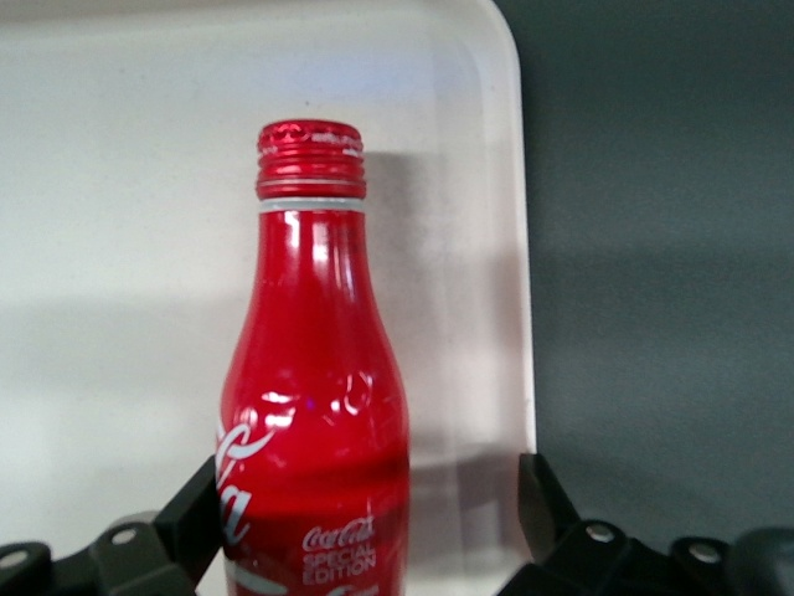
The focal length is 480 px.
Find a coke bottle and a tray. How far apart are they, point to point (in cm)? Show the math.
Coke bottle: pixel (316, 410), depth ≈ 11.1 cm
Tray: pixel (125, 186), depth ≈ 15.5 cm
Offset across the image ≈ 9.4 cm
Depth offset = 15.5 - 11.1 = 4.4 cm
Straight-line distance = sqrt(offset across the image^2 + depth offset^2) = sqrt(9.4^2 + 4.4^2) = 10.4 cm
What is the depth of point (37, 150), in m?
0.154
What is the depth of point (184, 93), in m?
0.152
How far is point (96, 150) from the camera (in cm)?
15.4
